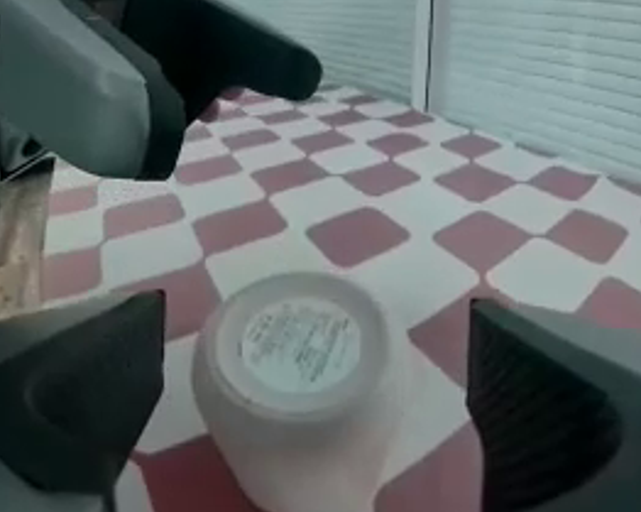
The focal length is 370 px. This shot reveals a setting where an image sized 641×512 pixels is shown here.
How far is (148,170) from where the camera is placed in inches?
2.88

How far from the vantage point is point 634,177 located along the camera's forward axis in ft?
1.260

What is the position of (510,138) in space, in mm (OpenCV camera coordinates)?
(291, -163, 507)

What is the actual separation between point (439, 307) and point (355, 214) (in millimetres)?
135

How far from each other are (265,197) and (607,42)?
461 millimetres

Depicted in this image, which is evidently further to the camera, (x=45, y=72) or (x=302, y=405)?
(x=302, y=405)

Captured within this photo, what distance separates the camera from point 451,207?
1.216 ft

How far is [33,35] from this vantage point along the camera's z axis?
0.060 metres

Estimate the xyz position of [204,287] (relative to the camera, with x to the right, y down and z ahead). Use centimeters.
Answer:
(-8.9, 2.7, 29.2)

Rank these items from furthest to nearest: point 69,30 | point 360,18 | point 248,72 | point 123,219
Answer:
point 360,18 > point 123,219 > point 248,72 > point 69,30

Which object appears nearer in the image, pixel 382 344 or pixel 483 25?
pixel 382 344

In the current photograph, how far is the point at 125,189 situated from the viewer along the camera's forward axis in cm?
40.7

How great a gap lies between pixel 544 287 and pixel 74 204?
1.541 ft

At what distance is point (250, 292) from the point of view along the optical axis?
0.526 feet

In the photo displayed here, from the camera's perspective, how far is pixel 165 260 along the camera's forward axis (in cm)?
31.5

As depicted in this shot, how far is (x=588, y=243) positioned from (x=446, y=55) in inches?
15.88

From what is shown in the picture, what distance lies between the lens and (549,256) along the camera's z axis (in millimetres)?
302

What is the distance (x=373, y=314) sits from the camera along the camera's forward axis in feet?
0.499

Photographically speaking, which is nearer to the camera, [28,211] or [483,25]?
[483,25]

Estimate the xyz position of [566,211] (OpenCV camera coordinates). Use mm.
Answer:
(255, -31, 349)

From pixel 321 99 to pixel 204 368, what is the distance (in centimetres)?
64.2

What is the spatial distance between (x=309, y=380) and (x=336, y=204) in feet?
0.871

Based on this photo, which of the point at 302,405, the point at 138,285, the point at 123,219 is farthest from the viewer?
the point at 123,219
